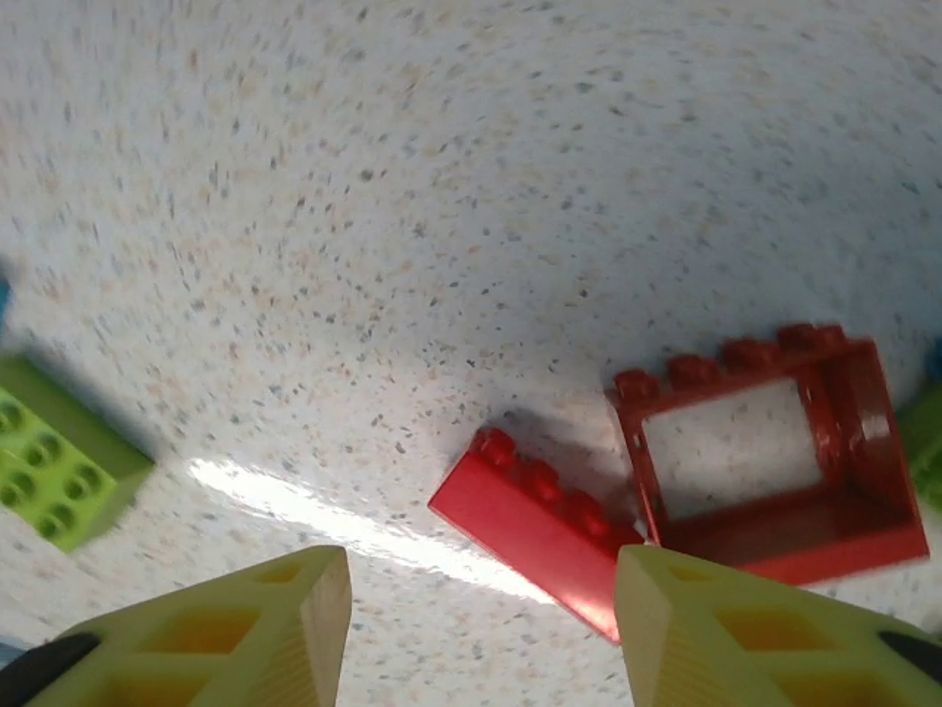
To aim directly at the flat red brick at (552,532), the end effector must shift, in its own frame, down.
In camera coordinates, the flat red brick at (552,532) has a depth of 6.0 inches.
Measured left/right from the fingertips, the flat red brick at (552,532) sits 0.8 inches to the right.
